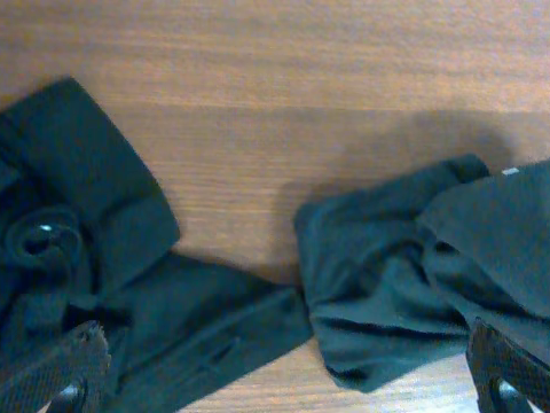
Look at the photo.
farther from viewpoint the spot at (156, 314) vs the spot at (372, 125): The spot at (372, 125).
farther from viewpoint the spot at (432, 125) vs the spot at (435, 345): The spot at (432, 125).
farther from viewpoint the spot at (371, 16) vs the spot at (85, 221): The spot at (371, 16).
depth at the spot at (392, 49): 35.8 cm.
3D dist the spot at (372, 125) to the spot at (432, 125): 5.8 cm.
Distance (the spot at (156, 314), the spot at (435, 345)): 22.5 cm.
